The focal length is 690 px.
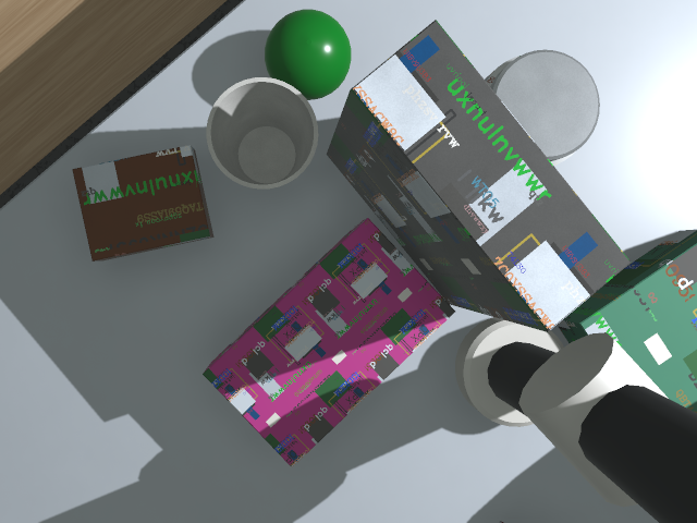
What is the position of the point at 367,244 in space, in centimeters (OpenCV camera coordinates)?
(1.4, -1.2, 50.0)

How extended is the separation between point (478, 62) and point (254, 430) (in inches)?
13.92

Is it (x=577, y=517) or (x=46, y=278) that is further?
(x=577, y=517)

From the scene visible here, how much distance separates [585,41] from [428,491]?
394mm

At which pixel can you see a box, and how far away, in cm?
[693, 328], 53.2 cm

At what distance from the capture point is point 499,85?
0.422m

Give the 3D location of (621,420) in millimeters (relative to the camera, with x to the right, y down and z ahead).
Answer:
(128, 75, 332)

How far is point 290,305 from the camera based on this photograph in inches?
19.51

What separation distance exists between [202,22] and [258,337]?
90.1 cm

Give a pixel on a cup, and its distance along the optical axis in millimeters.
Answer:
(261, 133), 554 millimeters

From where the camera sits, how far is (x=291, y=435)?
0.496 metres

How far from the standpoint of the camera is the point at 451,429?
572mm

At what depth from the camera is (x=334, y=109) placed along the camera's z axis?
563mm

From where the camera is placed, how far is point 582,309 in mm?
550

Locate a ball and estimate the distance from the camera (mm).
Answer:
[308,52], 495 mm

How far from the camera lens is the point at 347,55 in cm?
51.5

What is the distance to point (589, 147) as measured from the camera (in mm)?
581

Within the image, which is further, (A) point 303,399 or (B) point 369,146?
(A) point 303,399

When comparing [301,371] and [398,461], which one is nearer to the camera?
[301,371]

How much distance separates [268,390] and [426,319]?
4.93 inches
